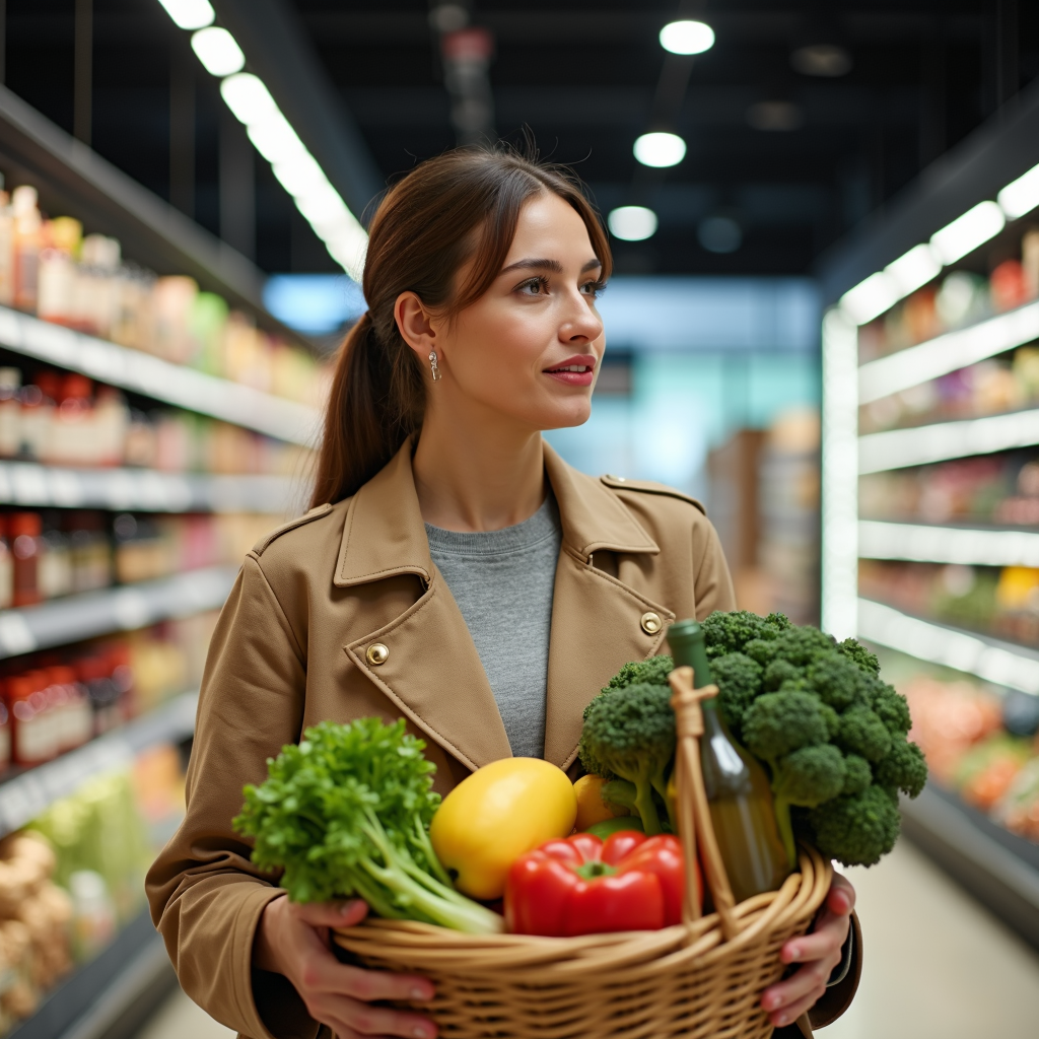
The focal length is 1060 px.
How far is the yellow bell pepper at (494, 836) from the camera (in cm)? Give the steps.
Opposite edges: (446, 868), (558, 767)
Real size: about 16.5 cm
Size in pixels = sqrt((558 - 446)^2 + (868 - 767)^2) = 151 px
Depth = focal length * real size / size in pixels = 1060 * 16.5 / 151 = 115.8 cm
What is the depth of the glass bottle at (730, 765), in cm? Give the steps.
Opposite edges: (695, 621), (762, 892)
Real size: about 29.2 cm
Size in pixels = sqrt((762 - 695)^2 + (892 - 621)^2) = 279 px
Depth = focal length * real size / size in pixels = 1060 * 29.2 / 279 = 110.9 cm
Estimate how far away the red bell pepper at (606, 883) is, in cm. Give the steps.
Opposite edges: (505, 889), (685, 877)
Real size: about 17.8 cm
Size in pixels = sqrt((685 - 505)^2 + (889 - 877)^2) = 180 px
Depth = focal length * real size / size in pixels = 1060 * 17.8 / 180 = 104.8 cm
